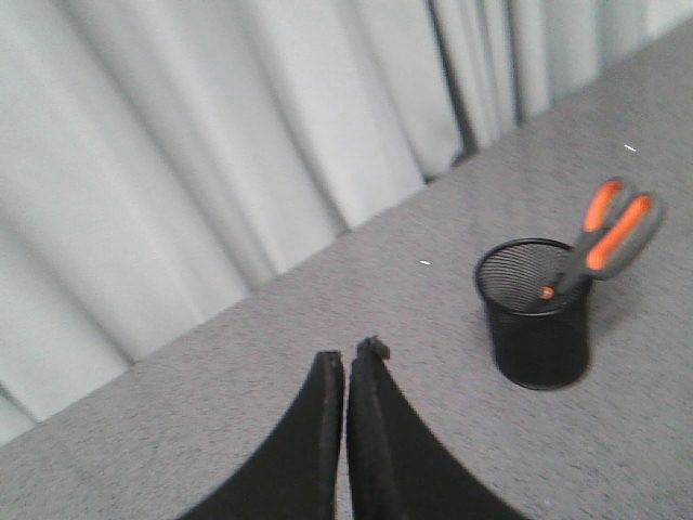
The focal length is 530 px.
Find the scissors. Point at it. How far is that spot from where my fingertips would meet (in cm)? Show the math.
Where the fingertips would meet: at (345, 390), depth: about 11.6 cm
Scissors: at (624, 217), depth: about 38.1 cm
Forward = object depth - fingertip depth = 38.1 - 11.6 = 26.5 cm
Right of the fingertips: about 19.7 cm
Down from the fingertips: about -4.8 cm
Straight-line distance = sqrt(forward^2 + right^2 + down^2) = sqrt(26.5^2 + 19.7^2 + (-4.8)^2) = 33.4 cm
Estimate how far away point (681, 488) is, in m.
0.367
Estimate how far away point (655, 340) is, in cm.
46.0
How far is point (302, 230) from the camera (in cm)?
65.0
